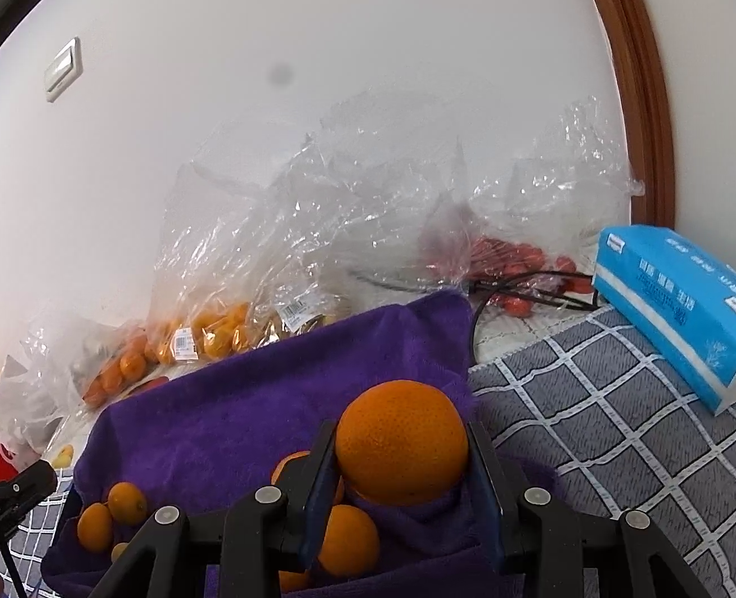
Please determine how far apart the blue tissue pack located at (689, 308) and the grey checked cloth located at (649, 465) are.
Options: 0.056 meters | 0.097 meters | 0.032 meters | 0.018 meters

0.097 meters

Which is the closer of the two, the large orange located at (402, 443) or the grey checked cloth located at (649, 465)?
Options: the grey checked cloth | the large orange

the large orange

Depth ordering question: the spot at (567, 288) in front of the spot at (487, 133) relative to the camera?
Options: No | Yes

Yes

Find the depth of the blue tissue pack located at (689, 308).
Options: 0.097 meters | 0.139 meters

0.139 meters

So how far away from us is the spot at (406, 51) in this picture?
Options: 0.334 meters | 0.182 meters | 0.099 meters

0.334 meters

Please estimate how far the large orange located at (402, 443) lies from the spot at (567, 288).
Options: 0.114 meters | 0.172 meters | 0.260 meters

0.260 meters

